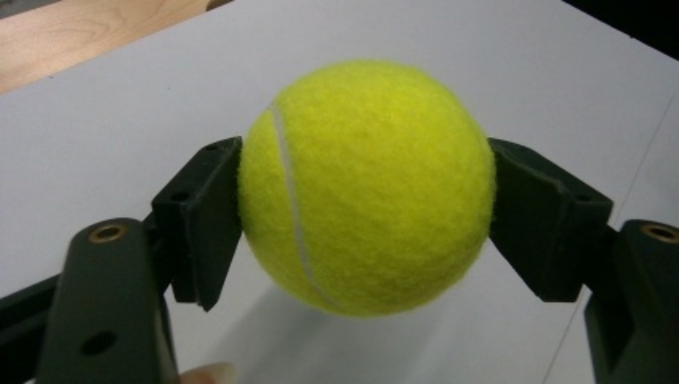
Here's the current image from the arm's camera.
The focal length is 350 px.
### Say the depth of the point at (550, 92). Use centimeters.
about 26.6 centimeters

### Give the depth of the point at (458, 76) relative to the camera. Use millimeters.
about 259 millimeters

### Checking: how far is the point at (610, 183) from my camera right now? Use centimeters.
about 22.5 centimeters

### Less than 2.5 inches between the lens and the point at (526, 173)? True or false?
false

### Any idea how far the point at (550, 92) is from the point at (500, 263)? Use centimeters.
about 16.2 centimeters

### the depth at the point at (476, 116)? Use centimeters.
about 23.9 centimeters

